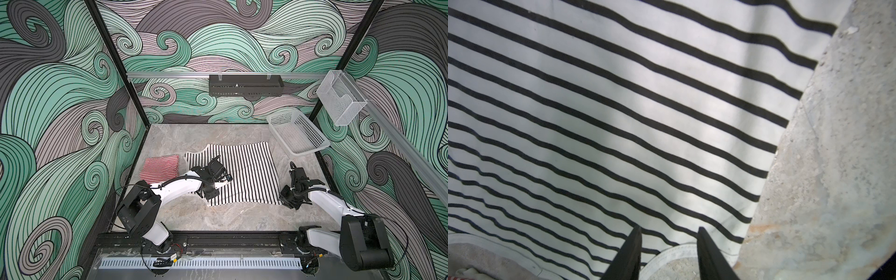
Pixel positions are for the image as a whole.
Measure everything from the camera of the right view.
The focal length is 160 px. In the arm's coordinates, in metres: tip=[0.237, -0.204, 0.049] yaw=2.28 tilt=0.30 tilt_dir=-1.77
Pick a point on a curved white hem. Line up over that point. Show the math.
Curved white hem: at (676, 251)
Spot straight below the gripper: (676, 192)
Gap right in the picture ~ 0.000 m
Gap up in the picture ~ -0.060 m
Picture right, in the arm's axes = (cos(yaw), sin(yaw)) = (cos(2.28), sin(2.28)) = (-0.651, 0.759)
Picture up, in the arm's axes = (-sin(yaw), cos(yaw)) = (-0.759, -0.651)
Move = gap right * picture right + gap up * picture up = 0.000 * (-0.651, 0.759) + (-0.060) * (-0.759, -0.651) = (0.046, 0.039) m
New position = tip + move = (0.237, -0.204) + (0.046, 0.039) = (0.283, -0.165) m
Length of the move = sqrt(0.046**2 + 0.039**2) = 0.060 m
Already lined up (within 0.02 m)? 0.060 >= 0.02, so no
